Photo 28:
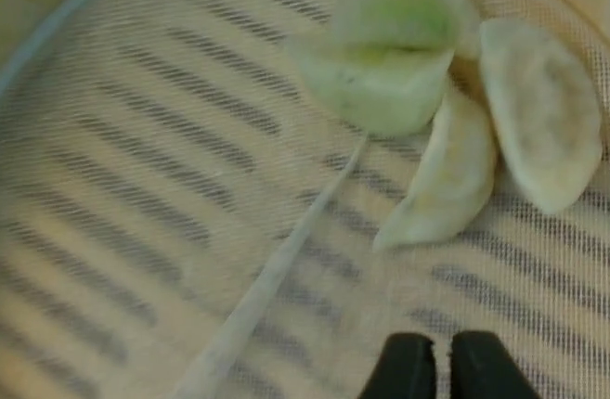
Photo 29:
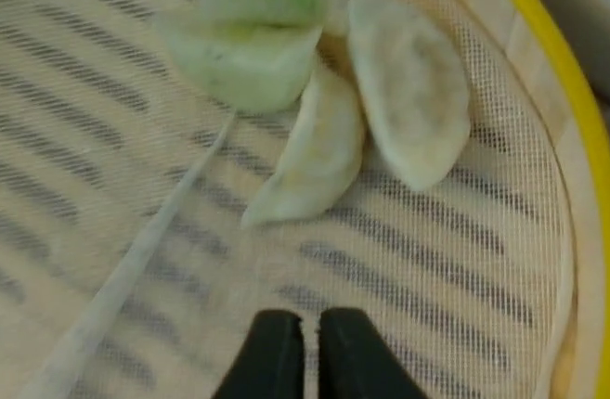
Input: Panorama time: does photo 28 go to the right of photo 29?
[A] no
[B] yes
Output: A
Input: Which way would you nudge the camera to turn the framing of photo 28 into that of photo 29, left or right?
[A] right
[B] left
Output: A
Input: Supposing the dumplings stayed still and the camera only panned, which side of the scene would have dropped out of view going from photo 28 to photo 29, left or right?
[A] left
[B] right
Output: A
